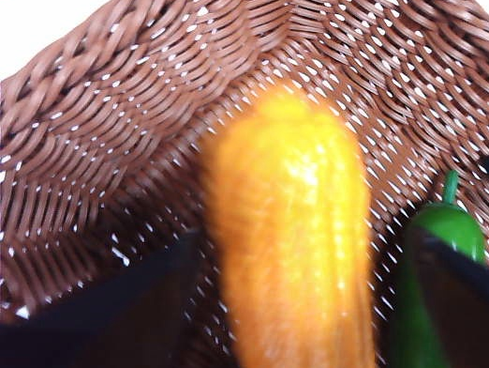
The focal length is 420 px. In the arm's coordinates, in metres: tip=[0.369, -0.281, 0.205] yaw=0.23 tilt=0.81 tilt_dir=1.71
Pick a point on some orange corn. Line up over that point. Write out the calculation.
Orange corn: at (284, 182)
Going straight down, the gripper lands at: (300, 257)
Error right in the picture ≈ -0.006 m
Error up in the picture ≈ 0.025 m
Picture right, in the arm's axes = (cos(yaw), sin(yaw)) = (cos(0.23), sin(0.23)) = (0.974, 0.228)
Picture up, in the arm's axes = (-sin(yaw), cos(yaw)) = (-0.228, 0.974)
Move = error right · picture right + error up · picture up = -0.006 · (0.974, 0.228) + 0.025 · (-0.228, 0.974) = (-0.012, 0.023) m
Goal = tip + move = (0.369, -0.281) + (-0.012, 0.023) = (0.357, -0.258) m
Distance to move = √((-0.012)² + 0.023²) = 0.026 m
Lined up before moving (within 0.02 m)? 0.026 ≥ 0.02, so no
